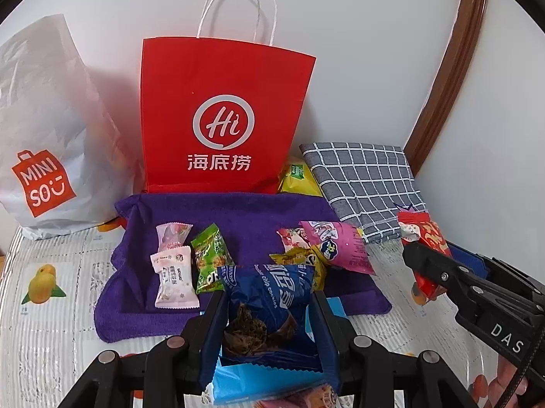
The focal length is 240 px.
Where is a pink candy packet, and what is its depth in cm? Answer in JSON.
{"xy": [341, 242], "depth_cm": 30.1}
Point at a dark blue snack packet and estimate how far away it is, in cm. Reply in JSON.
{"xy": [268, 296], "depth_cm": 10.8}
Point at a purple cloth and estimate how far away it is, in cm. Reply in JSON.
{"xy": [247, 220], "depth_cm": 38.7}
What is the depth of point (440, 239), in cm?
13.9
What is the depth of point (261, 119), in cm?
30.2
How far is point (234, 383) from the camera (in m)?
0.171
